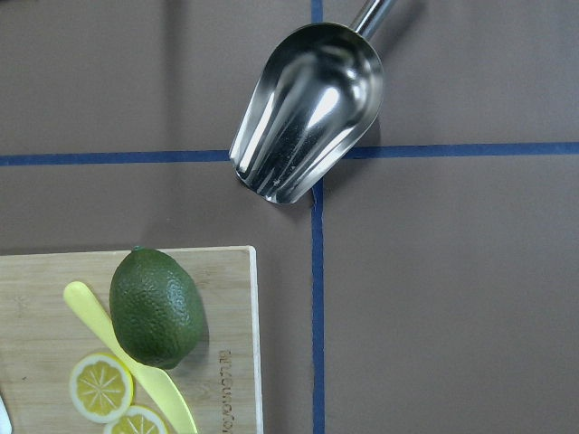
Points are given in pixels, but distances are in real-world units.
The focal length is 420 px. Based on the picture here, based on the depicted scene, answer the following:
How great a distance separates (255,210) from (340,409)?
186 millimetres

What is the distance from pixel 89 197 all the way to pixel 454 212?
0.324 meters

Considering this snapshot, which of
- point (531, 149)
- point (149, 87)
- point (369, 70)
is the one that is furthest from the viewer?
point (149, 87)

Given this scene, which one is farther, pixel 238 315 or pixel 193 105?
pixel 193 105

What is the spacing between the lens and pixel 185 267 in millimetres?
356

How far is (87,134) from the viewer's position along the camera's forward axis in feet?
1.261

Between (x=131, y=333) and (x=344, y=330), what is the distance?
0.562ft

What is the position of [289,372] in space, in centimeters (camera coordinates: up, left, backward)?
(-13.5, 0.1, -36.1)

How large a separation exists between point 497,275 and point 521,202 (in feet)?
0.210

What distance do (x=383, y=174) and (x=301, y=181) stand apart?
7.2 cm

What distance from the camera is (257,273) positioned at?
14.37 inches

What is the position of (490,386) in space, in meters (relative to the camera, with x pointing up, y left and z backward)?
(-0.142, -0.167, -0.347)

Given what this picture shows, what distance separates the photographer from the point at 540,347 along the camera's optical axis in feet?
1.132

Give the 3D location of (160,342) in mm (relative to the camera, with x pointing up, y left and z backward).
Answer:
(-90, 93, -298)

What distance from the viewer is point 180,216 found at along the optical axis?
1.227 feet

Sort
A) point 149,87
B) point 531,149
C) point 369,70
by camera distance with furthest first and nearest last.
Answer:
point 149,87
point 531,149
point 369,70

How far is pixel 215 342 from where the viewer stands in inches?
13.85

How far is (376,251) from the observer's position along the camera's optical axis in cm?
35.9

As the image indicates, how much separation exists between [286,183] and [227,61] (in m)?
0.125

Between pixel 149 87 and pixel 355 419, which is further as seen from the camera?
pixel 149 87

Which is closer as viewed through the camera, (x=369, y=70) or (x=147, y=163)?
(x=369, y=70)

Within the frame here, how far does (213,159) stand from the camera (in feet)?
1.225

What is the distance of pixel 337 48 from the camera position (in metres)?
0.326
